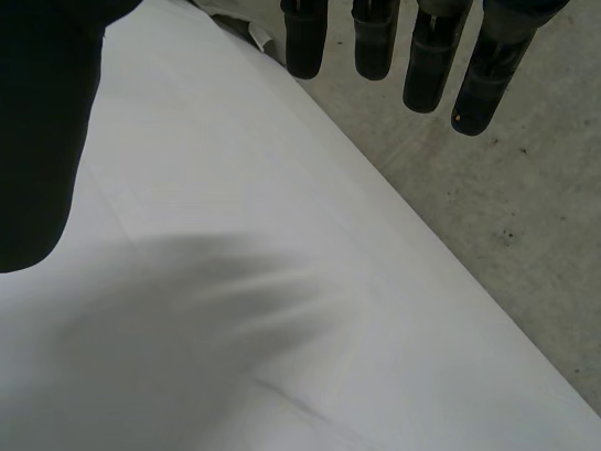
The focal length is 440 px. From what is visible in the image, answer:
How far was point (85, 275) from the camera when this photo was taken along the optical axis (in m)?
0.175

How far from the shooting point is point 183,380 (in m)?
0.171

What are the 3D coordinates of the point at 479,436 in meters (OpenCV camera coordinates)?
(0.124, 0.146, 0.300)

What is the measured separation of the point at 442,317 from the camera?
0.420 meters

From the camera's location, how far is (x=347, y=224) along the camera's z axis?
42.2 cm

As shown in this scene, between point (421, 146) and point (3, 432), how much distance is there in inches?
25.69

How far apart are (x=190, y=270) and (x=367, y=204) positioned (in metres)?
0.330

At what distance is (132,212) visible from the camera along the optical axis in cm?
22.3

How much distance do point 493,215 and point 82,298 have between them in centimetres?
58.9

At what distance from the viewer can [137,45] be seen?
387 millimetres

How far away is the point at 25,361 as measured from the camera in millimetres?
136

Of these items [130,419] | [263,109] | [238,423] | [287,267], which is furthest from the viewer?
[263,109]

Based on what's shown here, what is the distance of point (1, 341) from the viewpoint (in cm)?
13.5

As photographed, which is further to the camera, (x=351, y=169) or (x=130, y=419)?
(x=351, y=169)

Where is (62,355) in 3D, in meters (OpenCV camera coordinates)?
(-0.082, 0.045, 0.145)

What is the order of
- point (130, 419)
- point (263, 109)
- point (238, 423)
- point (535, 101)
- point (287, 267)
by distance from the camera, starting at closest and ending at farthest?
point (130, 419) < point (238, 423) < point (287, 267) < point (263, 109) < point (535, 101)

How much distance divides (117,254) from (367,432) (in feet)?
0.504

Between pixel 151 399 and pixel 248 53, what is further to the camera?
pixel 248 53

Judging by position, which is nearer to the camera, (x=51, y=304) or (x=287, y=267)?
(x=51, y=304)

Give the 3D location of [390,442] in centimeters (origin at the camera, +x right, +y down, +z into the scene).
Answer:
(4.8, 11.6, 23.0)

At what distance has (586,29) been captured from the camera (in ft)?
1.866

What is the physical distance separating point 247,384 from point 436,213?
0.540 metres

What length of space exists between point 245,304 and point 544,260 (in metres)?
0.514
